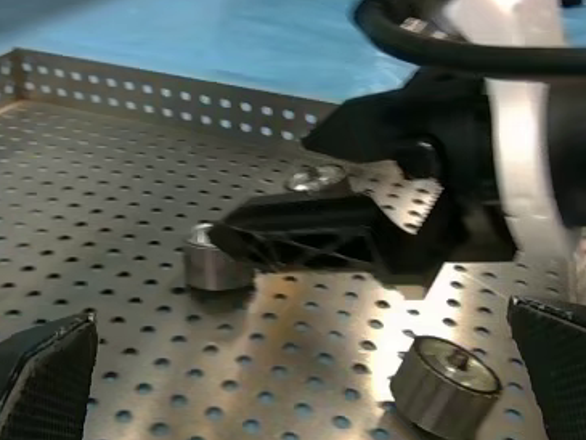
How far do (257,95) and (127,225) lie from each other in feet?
0.478

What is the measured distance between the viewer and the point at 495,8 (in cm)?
15.9

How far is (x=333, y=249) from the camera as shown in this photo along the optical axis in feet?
0.771

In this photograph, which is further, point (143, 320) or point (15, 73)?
point (15, 73)

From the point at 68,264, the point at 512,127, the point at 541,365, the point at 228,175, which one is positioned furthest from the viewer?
the point at 228,175

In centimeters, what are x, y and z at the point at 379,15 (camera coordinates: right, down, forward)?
(2.2, -5.2, 16.4)

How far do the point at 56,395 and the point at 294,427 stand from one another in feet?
0.573

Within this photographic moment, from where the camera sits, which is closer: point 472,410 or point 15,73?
point 472,410

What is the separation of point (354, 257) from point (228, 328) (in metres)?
0.084

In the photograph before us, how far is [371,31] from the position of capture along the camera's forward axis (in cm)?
16.1

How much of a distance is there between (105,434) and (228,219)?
9.7 centimetres

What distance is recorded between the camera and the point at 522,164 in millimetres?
178

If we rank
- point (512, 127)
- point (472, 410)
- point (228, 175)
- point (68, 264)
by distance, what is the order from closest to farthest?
1. point (512, 127)
2. point (472, 410)
3. point (68, 264)
4. point (228, 175)

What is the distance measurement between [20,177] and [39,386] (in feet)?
1.107

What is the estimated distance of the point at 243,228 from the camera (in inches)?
9.96

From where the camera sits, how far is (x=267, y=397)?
25.8 centimetres

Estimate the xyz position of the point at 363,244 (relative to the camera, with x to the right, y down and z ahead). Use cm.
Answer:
(2.5, 0.9, 22.9)

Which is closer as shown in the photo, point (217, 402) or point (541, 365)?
point (541, 365)

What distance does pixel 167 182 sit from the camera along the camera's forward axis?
1.279ft

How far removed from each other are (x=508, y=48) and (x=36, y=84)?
0.427 meters

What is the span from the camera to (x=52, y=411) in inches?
3.09

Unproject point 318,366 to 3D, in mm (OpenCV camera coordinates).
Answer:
(11, 63, 270)

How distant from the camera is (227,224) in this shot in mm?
260
